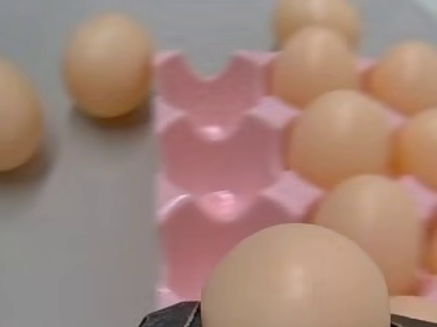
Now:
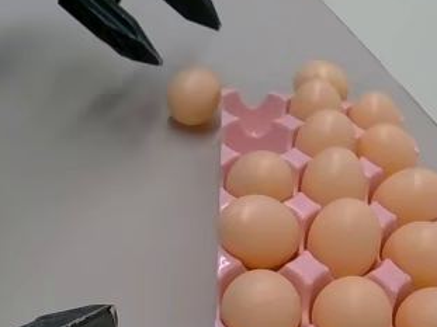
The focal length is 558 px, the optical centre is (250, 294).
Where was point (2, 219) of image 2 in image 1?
out of view
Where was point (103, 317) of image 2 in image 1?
on the gripper
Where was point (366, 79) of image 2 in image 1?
[373, 5]
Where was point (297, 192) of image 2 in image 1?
hidden
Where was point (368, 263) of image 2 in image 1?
out of view
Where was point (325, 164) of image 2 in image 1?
[351, 213]
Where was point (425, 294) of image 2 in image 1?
out of view
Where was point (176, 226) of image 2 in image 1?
out of view
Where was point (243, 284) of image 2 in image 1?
out of view
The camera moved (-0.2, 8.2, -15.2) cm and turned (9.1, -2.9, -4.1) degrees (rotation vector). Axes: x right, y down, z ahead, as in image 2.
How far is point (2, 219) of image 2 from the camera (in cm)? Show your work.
Same point in image 1: out of view, so can't triangulate
Depth by eye: about 32.8 cm
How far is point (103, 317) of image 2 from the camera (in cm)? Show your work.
Same point in image 1: it moves with the camera, so can't triangulate
Depth by eye: about 9.5 cm
